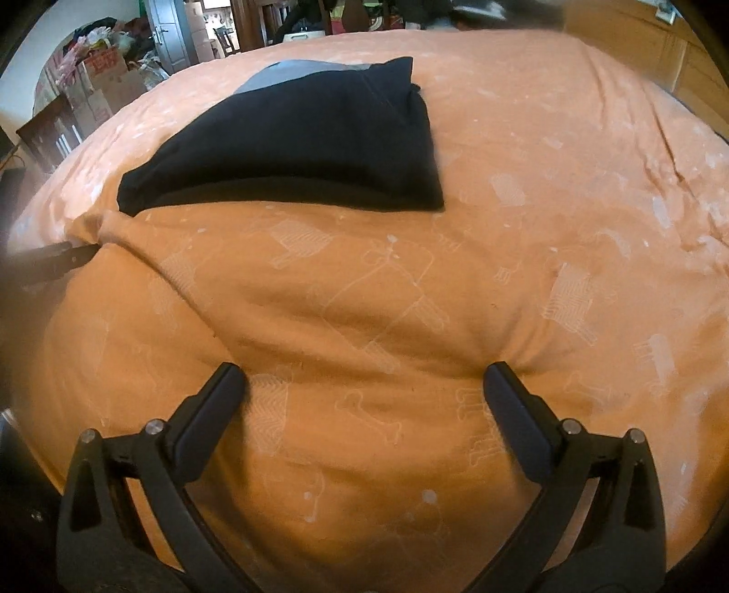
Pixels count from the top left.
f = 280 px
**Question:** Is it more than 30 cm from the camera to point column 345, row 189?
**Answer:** no

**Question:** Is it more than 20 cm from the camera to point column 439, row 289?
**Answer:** no

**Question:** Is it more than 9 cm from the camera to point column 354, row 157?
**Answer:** yes

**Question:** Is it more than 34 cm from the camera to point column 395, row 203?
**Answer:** no

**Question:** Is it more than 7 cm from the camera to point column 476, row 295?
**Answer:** yes

